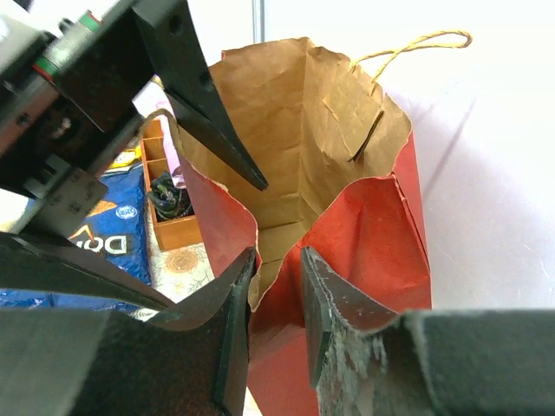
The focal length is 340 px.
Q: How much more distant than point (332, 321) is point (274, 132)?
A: 13 in.
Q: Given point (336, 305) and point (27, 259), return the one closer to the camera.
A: Point (336, 305).
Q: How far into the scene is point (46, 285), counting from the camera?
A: 6 in.
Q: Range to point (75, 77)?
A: 5 in.
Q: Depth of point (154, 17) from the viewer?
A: 5 in.
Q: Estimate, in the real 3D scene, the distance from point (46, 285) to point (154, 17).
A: 5 in.
